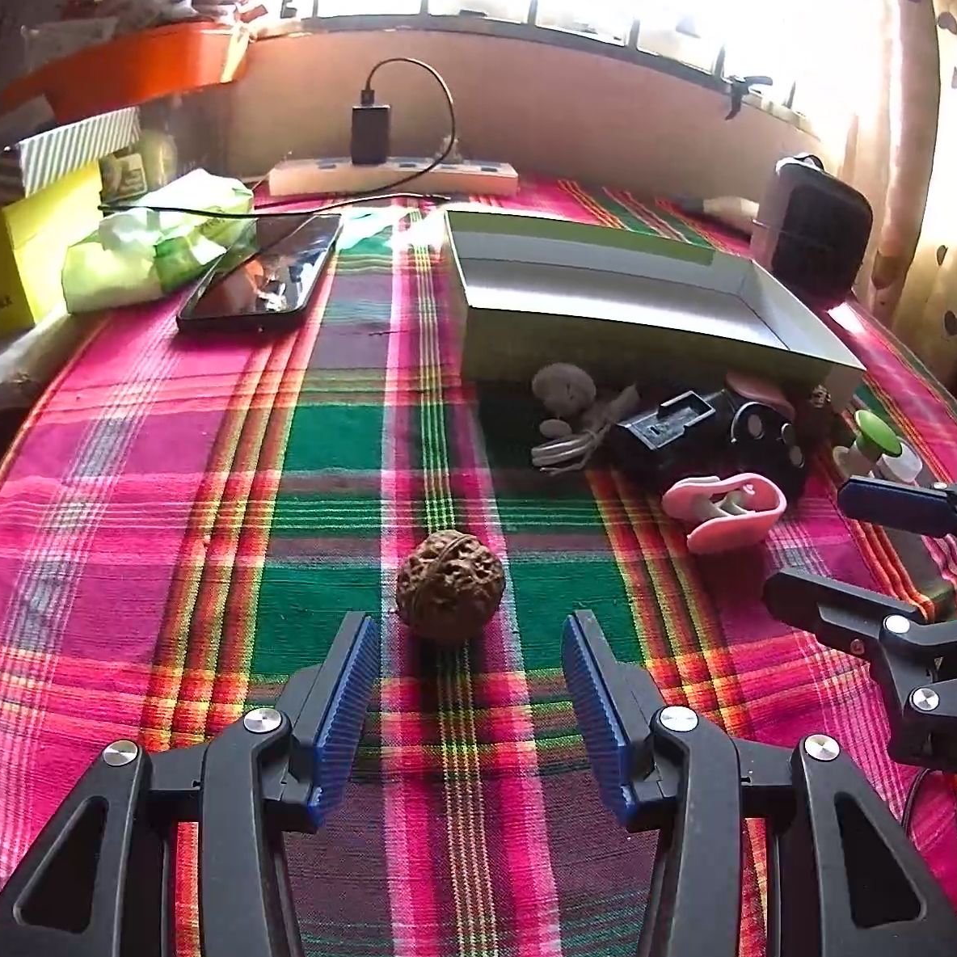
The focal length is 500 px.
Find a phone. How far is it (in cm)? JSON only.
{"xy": [263, 270], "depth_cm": 26.4}
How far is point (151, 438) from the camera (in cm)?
17.6
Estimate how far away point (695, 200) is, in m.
0.535
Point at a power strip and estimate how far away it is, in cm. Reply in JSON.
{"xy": [389, 177], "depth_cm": 41.9}
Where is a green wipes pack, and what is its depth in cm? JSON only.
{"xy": [154, 246], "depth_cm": 22.3}
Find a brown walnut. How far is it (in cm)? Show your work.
Position in the image: (451, 587)
Edges: (411, 631), (488, 547)
Span in pixels = √((488 - 411)² + (631 - 547)²) = 114 px
Real span ≈ 3.0 cm
Depth = focal length · real span / span in pixels = 500 · 3.0 / 114 = 13.2 cm
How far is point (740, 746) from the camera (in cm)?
7.0
